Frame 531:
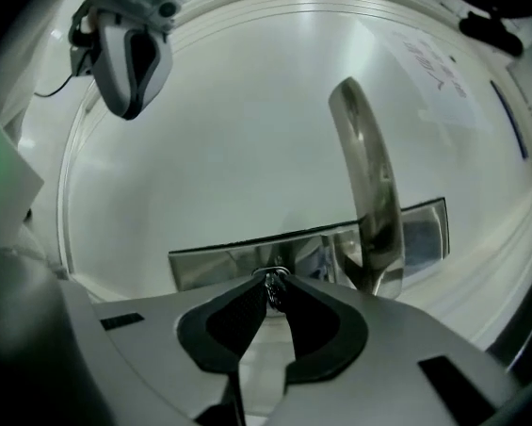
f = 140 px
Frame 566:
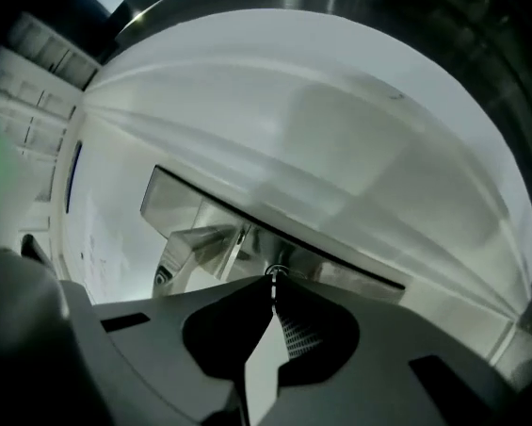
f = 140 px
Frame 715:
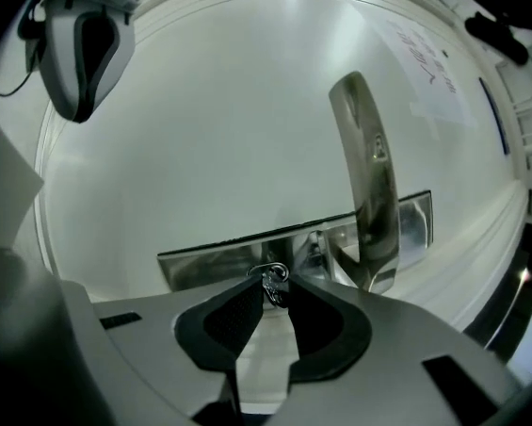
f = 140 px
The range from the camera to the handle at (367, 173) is 6.0 cm.
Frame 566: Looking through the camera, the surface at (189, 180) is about 14.0 cm away.
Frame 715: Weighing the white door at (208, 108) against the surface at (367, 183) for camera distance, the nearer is the surface at (367, 183).
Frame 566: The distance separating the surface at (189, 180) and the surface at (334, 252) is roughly 15.8 cm.
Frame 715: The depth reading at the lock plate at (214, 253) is 13.1 cm.
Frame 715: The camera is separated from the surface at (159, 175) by 13.7 cm.
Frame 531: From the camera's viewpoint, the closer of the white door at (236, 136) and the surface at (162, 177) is the white door at (236, 136).
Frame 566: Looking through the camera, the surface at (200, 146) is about 10.7 cm away.
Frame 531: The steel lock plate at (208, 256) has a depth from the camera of 14.1 cm.
